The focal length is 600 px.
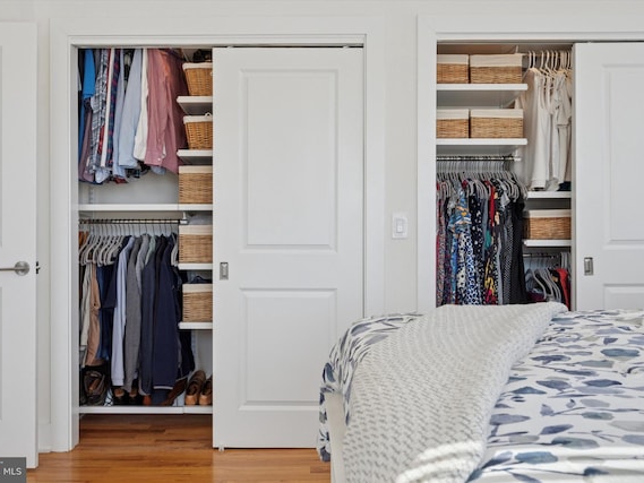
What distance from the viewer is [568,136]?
306cm

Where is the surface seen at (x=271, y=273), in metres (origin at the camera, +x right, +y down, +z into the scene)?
(-0.24, 0.15, 2.82)

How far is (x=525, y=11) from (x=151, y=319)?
237cm

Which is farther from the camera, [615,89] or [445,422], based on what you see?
[615,89]

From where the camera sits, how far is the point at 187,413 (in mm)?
3290

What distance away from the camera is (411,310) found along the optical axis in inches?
111

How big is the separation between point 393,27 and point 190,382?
2.14 m

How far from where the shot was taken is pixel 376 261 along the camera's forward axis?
9.20 ft

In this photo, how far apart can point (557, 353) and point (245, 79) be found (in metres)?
2.00

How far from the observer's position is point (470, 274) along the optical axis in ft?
9.78

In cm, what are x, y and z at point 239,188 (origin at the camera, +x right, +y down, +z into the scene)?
(-39, -25, 281)

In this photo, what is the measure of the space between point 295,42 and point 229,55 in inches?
12.6

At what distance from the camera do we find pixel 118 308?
3.12 metres

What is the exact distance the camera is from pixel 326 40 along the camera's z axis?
277 cm

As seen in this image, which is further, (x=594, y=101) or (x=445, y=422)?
(x=594, y=101)

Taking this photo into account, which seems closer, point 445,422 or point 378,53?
point 445,422

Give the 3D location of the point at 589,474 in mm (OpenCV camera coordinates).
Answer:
(321, 280, 724)

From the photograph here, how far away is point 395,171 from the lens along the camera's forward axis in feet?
9.21

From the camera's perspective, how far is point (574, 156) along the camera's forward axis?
9.35 ft

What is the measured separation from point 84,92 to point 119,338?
1275mm

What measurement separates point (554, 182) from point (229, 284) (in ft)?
5.66
